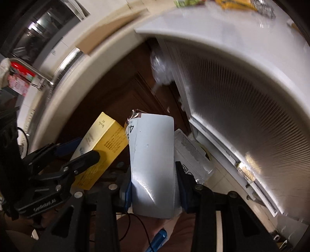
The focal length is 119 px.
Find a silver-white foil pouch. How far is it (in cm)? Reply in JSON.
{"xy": [153, 159], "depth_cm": 9.7}
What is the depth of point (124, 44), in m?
0.170
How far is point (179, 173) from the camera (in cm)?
9.9
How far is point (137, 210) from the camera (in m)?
0.083
